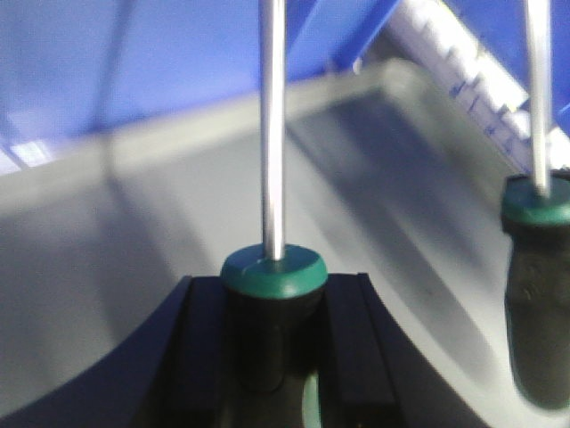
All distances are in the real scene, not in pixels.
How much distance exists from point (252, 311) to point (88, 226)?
0.120 m

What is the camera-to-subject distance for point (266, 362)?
3.48 inches

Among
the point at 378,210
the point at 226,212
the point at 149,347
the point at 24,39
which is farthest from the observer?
the point at 378,210

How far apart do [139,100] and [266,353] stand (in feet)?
0.478

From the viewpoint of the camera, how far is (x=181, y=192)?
20.3cm

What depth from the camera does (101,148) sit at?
194mm

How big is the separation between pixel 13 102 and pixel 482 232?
0.258m

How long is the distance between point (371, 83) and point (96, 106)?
0.182 metres

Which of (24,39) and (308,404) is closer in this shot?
(308,404)

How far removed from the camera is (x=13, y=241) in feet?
0.560

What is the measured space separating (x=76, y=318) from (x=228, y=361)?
0.346ft

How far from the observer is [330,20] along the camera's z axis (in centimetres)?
24.4

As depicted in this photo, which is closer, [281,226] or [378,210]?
[281,226]

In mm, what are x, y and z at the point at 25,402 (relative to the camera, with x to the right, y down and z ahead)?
(-86, 72, 153)

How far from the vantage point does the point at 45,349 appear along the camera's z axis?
15.8 cm

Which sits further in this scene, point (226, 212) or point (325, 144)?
point (325, 144)

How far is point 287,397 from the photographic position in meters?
0.091

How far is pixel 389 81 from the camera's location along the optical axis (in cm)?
30.6

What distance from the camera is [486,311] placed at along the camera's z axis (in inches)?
9.69

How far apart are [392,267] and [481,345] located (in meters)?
0.062

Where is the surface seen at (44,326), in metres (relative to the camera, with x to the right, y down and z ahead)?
(-0.083, 0.048, 0.161)

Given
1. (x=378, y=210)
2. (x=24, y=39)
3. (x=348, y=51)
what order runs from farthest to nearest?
(x=348, y=51) → (x=378, y=210) → (x=24, y=39)

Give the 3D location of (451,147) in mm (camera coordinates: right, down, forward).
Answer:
(125, -33, 314)
